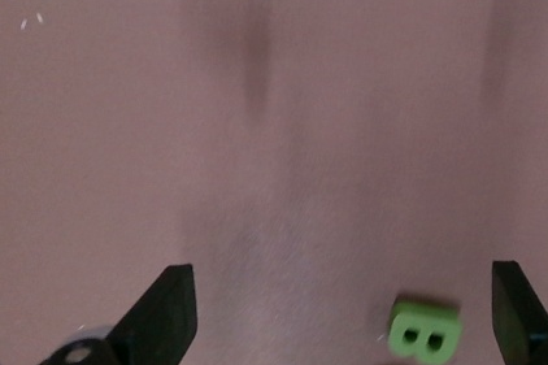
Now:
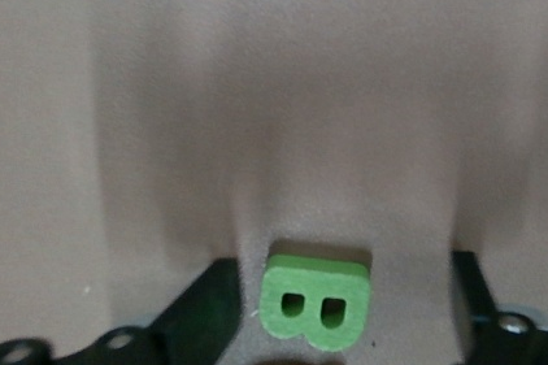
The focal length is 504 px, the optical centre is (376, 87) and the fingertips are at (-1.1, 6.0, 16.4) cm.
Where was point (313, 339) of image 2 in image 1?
[420, 358]
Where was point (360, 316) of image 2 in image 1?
[452, 345]
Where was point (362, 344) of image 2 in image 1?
[448, 361]
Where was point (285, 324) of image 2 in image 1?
[403, 348]
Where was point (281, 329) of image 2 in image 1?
[400, 351]
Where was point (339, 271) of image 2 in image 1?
[441, 316]
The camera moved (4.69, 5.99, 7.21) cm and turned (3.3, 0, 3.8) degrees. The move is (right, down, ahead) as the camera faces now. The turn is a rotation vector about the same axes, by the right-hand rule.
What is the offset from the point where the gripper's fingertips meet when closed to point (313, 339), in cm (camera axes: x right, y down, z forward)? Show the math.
In image 1: (420, 358)
Lens distortion: small
Corrected for the turn = (420, 358) rotated by (-3.3, 0, -3.8) degrees = (441, 393)
Disparity in x = 441 − 313 = 128 px
Pixels from centre = 441 − 376 = 65 px
Depth = (focal length × move right − pixels from centre × move ahead) / disparity = (504 × 4.69 − 65 × 7.21) / 128 = (2363.76 − 468.65) / 128 = 1895.11 / 128 = 14.8 cm
Right of the camera = (x − centre x) × depth / focal length = (313 − 376) × 14.8 / 504 = -1.9 cm
Down from the camera = (y − centre y) × depth / focal length = (339 − 87) × 14.8 / 504 = 7.4 cm
From the fingertips = (right, down, depth) − fingertips = (-1.9, 7.4, 14.8) − (-1.1, 6.0, 16.4) = (-0.8, 1.4, -1.6) cm
Between the fingers? maybe
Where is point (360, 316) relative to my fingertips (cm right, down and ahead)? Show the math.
In image 1: (452, 345)
Lens distortion: small
Corrected for the turn = (452, 345) rotated by (-3.3, 0, -3.8) degrees = (473, 377)
Disparity in x = 473 − 360 = 113 px
Pixels from centre = 473 − 376 = 97 px
Depth = (focal length × move right − pixels from centre × move ahead) / disparity = (504 × 4.69 − 97 × 7.21) / 113 = (2363.76 − 699.37) / 113 = 1664.39 / 113 = 14.7 cm
Right of the camera = (x − centre x) × depth / focal length = (360 − 376) × 14.7 / 504 = -0.5 cm
Down from the camera = (y − centre y) × depth / focal length = (316 − 87) × 14.7 / 504 = 6.7 cm
From the fingertips = (right, down, depth) − fingertips = (-0.5, 6.7, 14.7) − (-1.1, 6.0, 16.4) = (0.6, 0.7, -1.7) cm
Between the fingers? yes
